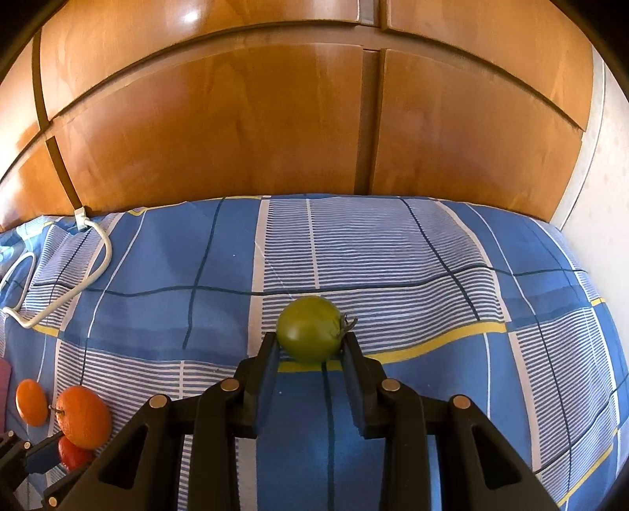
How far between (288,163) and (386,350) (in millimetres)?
190

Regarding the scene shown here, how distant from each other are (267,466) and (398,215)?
20.6cm

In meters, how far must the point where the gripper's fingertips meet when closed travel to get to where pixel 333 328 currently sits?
0.025

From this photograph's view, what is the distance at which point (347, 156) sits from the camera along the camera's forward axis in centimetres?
21.6

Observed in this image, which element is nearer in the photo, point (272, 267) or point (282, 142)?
point (272, 267)

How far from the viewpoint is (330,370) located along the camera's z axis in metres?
0.117

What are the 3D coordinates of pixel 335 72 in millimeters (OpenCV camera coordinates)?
(22, -173, 152)

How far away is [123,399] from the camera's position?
9.7 cm

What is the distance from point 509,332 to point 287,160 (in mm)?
239

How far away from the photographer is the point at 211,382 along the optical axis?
0.110m

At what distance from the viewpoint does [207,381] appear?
0.110m

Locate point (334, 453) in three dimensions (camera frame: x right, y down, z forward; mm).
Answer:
(12, 83, 89)

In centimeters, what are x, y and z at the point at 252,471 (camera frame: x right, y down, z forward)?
(-2.6, 9.1, 8.2)

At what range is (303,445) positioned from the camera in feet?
0.301

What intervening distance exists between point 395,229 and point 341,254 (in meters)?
0.055

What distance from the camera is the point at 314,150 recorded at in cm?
21.1

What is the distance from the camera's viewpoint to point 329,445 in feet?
0.300

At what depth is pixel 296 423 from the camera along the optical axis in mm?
99

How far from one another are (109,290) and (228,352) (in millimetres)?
124

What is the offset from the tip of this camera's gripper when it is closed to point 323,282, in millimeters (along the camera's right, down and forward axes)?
(8, -31, 24)

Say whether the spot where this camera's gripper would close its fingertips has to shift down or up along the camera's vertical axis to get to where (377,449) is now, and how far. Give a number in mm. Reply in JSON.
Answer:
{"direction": "down", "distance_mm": 45}

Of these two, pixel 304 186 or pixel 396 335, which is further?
pixel 304 186

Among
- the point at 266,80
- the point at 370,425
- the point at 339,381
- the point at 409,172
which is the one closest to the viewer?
the point at 370,425

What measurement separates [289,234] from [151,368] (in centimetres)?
13.5

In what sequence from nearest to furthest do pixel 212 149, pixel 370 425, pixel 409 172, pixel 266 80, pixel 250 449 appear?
pixel 370 425 < pixel 250 449 < pixel 266 80 < pixel 212 149 < pixel 409 172

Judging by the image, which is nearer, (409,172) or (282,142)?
(282,142)

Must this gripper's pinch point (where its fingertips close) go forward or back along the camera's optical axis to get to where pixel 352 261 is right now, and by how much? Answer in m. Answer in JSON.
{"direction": "forward", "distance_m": 0.035}
